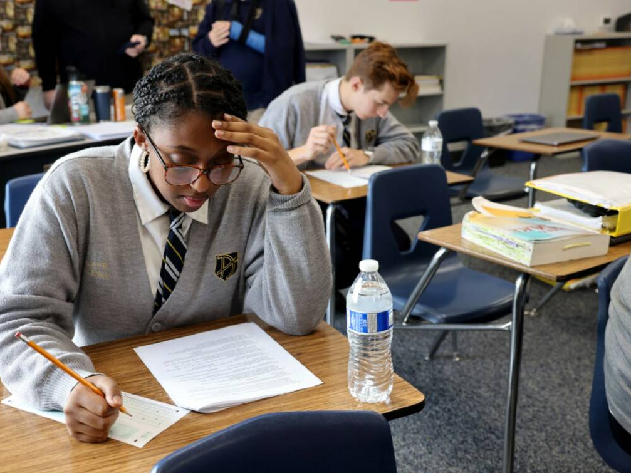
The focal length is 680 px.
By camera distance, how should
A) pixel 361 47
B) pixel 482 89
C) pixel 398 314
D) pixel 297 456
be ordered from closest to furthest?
pixel 297 456 < pixel 398 314 < pixel 361 47 < pixel 482 89

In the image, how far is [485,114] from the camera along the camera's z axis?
262 inches

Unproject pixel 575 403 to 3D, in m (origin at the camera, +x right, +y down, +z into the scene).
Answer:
(0.92, 0.59, 2.44)

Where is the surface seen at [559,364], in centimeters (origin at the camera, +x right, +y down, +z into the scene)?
(97, 51, 273)

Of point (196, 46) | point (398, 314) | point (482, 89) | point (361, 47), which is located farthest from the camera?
point (482, 89)

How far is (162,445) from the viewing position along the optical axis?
3.26 ft

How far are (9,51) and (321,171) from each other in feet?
8.01

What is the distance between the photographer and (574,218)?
2.06 metres

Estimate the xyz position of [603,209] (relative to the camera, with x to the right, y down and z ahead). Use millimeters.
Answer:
(847, -79, 2033)

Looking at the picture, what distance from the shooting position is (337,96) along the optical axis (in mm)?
2921

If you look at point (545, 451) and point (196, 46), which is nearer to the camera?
point (545, 451)

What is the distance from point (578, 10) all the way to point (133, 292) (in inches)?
268

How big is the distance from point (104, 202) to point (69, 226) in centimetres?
9

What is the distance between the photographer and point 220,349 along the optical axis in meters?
1.29

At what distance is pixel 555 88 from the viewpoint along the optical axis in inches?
265

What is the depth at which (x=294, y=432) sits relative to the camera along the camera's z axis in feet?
2.73

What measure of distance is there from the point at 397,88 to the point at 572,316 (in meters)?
1.36

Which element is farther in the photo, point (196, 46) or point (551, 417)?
point (196, 46)

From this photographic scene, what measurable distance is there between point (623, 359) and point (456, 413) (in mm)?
1097

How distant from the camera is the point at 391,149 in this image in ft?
10.1

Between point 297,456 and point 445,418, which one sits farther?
point 445,418

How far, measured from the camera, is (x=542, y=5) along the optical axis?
666 centimetres

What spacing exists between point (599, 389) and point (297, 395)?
746 millimetres
